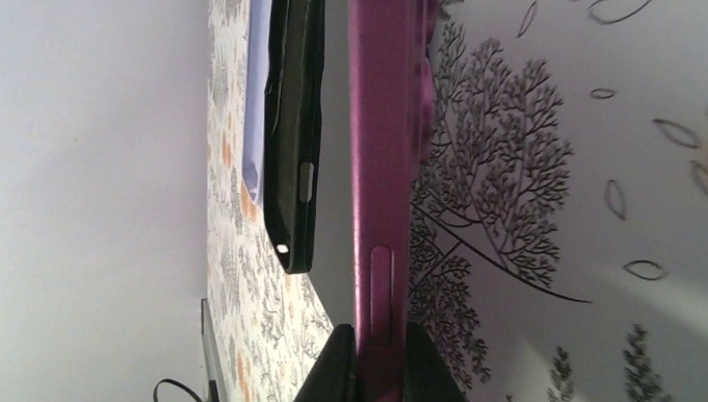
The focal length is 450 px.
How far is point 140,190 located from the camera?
77.7cm

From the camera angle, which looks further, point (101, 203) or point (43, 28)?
point (101, 203)

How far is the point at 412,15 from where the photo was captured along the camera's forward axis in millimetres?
56

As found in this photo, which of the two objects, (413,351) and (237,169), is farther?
(237,169)

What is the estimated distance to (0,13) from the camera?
2.063 feet

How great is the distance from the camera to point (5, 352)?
78.8cm

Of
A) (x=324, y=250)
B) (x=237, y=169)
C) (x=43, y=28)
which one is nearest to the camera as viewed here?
(x=324, y=250)

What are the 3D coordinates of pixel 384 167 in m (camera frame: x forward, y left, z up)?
(0.065, -0.004, 0.005)

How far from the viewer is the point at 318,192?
201 millimetres

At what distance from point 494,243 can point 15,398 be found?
1.012 metres

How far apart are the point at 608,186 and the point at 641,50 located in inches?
0.89

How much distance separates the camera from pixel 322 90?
189mm

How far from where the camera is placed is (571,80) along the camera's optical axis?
0.264 ft

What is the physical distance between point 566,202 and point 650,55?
0.095 feet

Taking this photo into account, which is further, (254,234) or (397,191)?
(254,234)

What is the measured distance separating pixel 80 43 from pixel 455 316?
751 mm

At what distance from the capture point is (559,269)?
85mm

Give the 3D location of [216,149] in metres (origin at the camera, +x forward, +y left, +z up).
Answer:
(0.607, 0.183, 0.069)

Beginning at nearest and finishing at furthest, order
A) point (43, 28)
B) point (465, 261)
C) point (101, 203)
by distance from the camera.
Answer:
1. point (465, 261)
2. point (43, 28)
3. point (101, 203)

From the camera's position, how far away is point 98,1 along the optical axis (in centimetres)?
66.3

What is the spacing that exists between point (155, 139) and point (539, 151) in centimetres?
76.8

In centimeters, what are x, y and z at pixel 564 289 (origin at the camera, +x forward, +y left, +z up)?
(8.4, -4.1, -1.7)

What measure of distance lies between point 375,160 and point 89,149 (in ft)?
2.590
